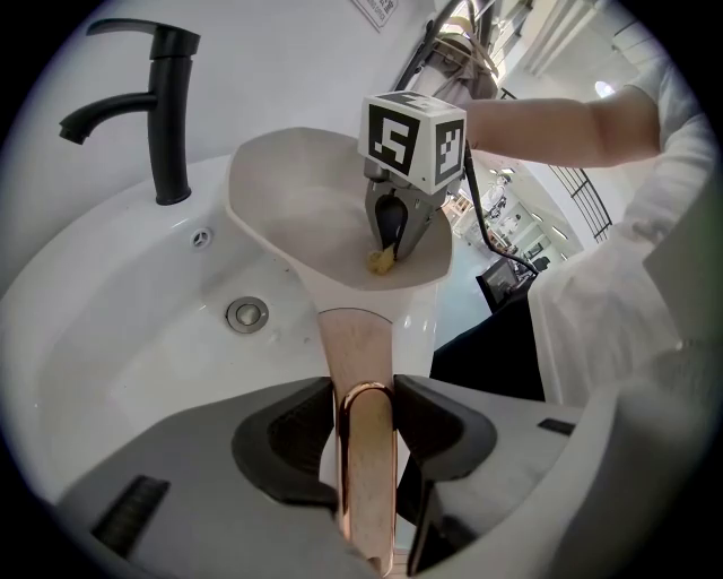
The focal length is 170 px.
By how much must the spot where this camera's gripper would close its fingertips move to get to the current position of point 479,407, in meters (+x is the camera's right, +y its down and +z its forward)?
(0.035, -0.010, -0.062)

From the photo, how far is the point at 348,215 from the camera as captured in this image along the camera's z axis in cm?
28.7

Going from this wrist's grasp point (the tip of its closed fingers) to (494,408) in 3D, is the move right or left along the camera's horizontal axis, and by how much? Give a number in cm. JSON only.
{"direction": "right", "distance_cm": 3.9}

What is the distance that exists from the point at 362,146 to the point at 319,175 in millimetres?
159

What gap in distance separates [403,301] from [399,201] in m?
0.149

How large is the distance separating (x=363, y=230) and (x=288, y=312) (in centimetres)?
18.5

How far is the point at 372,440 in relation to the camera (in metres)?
0.080

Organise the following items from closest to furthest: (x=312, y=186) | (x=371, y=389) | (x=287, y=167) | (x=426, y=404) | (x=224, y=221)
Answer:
1. (x=426, y=404)
2. (x=371, y=389)
3. (x=224, y=221)
4. (x=287, y=167)
5. (x=312, y=186)

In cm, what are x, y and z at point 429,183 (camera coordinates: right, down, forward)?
(5.4, -8.7, 12.1)

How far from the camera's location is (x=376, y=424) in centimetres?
8.2

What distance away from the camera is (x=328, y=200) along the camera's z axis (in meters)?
0.278

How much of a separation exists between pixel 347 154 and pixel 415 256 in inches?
8.94

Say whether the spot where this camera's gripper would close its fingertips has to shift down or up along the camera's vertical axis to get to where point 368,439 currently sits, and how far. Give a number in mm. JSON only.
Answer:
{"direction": "down", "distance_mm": 33}

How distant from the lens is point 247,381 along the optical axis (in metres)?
0.178

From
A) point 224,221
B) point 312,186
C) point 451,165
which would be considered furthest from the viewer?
point 312,186

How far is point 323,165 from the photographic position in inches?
10.22

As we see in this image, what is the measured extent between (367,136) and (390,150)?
0.030m

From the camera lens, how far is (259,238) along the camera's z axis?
108mm

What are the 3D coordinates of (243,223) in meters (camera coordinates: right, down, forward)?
(-0.088, -0.049, 0.105)

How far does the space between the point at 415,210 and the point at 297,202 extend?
0.180 meters

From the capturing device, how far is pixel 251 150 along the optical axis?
14.9cm

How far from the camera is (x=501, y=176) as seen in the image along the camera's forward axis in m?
2.759

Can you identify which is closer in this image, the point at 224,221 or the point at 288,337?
the point at 224,221

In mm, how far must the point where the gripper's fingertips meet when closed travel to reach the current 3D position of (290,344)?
161

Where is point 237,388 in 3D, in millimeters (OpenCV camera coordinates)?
(-159, 125, 168)

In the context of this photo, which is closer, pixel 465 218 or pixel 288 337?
pixel 288 337

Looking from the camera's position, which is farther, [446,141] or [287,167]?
[287,167]
